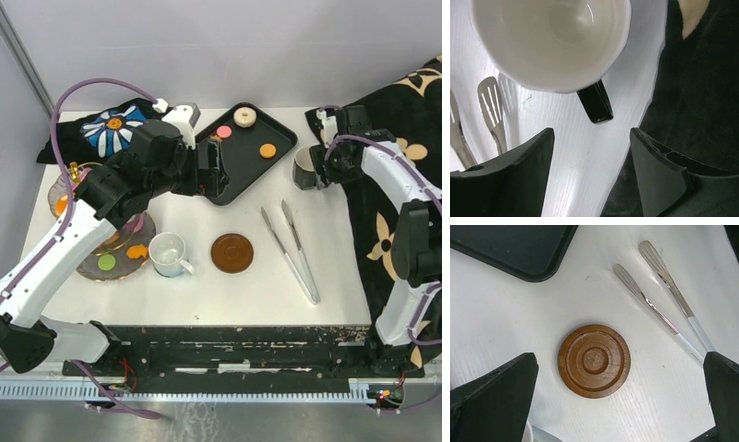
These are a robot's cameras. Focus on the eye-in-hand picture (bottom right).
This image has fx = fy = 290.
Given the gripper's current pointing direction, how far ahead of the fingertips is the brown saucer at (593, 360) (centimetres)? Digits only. 15.0
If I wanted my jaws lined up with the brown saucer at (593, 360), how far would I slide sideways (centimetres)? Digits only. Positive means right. -4.2
